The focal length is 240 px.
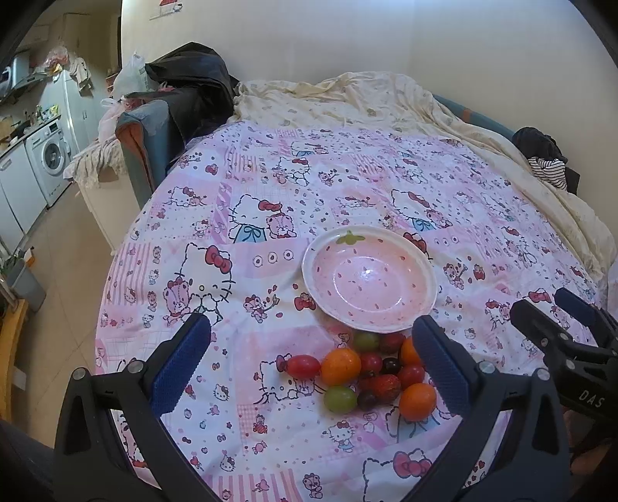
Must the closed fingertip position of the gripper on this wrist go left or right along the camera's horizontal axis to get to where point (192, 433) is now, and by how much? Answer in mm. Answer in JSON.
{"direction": "left", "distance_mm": 111}

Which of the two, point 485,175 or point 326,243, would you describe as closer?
point 326,243

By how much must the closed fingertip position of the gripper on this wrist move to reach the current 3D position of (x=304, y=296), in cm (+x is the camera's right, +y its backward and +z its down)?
(-0.7, -17.3, 2.9)

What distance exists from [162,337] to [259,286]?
0.148 metres

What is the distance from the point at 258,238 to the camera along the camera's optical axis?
0.364 m

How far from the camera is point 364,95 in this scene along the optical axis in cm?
119.0

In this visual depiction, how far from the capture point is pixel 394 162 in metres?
0.609

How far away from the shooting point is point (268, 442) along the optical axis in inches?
6.72

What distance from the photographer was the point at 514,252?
1.245 feet

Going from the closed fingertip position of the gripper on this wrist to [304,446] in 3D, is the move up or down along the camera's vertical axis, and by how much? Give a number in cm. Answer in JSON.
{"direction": "down", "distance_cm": 14.9}

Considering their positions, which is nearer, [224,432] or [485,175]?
[224,432]

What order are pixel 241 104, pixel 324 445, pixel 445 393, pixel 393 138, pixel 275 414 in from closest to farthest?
pixel 445 393 → pixel 324 445 → pixel 275 414 → pixel 393 138 → pixel 241 104

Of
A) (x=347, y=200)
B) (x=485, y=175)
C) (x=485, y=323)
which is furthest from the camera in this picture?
(x=485, y=175)

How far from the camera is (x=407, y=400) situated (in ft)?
0.600

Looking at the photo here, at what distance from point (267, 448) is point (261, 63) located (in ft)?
5.693

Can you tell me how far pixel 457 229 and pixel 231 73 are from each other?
154.8 cm

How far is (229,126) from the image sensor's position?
23.87 inches

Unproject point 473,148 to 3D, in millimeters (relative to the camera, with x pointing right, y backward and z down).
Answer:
(719, -803, -440)

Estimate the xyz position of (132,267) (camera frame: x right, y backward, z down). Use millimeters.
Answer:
(-258, -274, 29)

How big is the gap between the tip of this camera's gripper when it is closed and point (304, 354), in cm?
13.2

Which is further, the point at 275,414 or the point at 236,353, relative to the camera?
the point at 236,353

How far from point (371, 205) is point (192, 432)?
473 millimetres

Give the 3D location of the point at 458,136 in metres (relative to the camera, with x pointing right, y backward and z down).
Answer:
(0.721, -0.901, -0.544)

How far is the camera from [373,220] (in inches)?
16.78

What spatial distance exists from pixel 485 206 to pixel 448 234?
235mm

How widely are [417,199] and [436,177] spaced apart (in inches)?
7.38

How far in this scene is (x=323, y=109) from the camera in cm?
105.1
